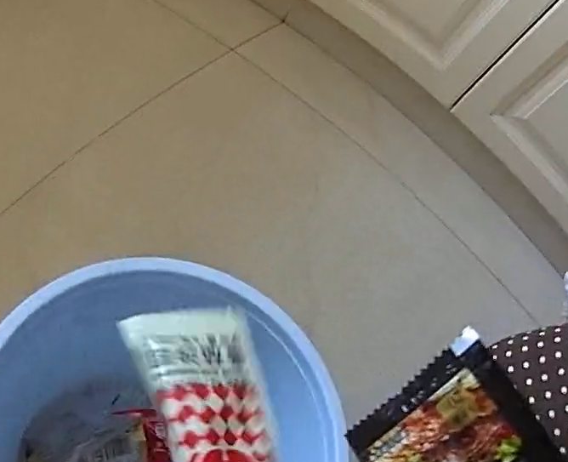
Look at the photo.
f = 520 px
- please estimate depth for pixel (x=368, y=326)
Give it in mm.
- approximately 698 millimeters
- Is distance camera to pixel (x=418, y=299) smaller than 1400 millimeters? (yes/no)
- yes
- How far off is pixel (x=449, y=77) from whoever took this picture? Give it in mm.
- approximately 858 millimeters
- Camera distance of pixel (x=366, y=338)? Give it in mm.
- approximately 688 millimeters
- Distance between pixel (x=408, y=263) and pixel (x=418, y=299) please
Give it in mm.
- approximately 58 millimeters
